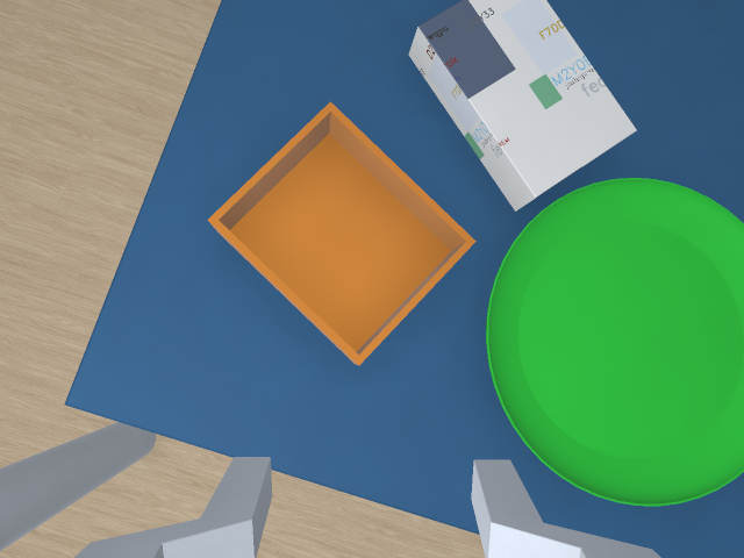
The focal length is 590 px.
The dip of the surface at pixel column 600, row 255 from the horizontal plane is 0 deg.
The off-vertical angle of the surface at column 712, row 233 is 67 deg.
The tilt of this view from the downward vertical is 8 deg.
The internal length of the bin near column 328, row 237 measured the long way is 5.5 inches.
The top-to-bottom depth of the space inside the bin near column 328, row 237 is 1.8 inches.
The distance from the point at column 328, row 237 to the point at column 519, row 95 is 7.3 inches.
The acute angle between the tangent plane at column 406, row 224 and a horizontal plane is 0 deg.
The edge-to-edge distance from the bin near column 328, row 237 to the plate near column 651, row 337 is 1.2 inches.
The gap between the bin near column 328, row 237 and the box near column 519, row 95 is 2.4 inches.
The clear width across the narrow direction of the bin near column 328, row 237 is 4.5 inches.
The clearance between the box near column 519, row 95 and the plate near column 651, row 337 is 0.4 inches.
